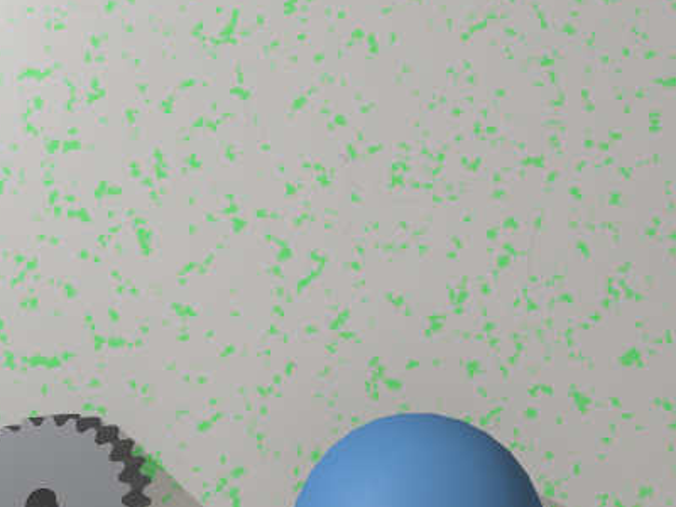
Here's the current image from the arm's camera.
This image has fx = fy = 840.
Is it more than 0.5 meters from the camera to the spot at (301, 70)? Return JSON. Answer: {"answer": false}
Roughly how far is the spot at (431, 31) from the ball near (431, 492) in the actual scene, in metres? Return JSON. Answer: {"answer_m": 0.130}
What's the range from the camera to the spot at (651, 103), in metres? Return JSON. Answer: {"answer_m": 0.229}
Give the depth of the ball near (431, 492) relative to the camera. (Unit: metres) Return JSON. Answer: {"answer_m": 0.162}
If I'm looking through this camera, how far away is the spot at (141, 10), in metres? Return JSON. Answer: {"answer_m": 0.237}
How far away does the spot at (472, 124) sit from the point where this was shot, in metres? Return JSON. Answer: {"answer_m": 0.229}
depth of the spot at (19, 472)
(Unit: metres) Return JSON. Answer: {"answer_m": 0.198}
